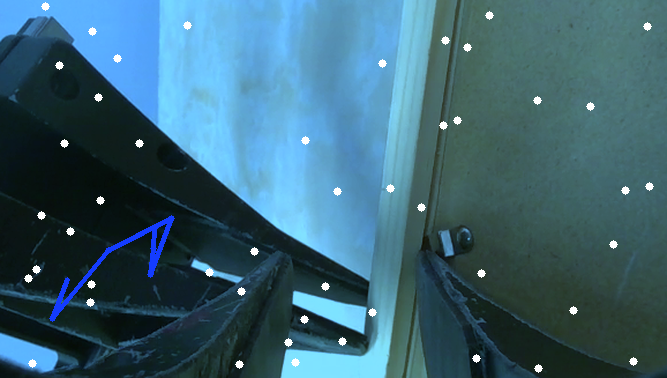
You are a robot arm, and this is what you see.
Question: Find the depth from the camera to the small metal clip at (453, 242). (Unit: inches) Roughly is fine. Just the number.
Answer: 5

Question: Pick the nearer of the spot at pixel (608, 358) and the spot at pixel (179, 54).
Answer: spot at pixel (608, 358)

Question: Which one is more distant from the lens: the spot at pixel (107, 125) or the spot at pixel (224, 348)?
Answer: spot at pixel (107, 125)

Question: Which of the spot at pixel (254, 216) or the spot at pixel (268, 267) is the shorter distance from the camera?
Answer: spot at pixel (268, 267)

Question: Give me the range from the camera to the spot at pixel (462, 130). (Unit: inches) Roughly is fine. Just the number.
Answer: 5

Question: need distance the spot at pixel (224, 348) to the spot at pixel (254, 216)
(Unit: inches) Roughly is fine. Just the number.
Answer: 3

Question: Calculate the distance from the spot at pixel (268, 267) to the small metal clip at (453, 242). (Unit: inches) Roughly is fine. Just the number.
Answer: 2

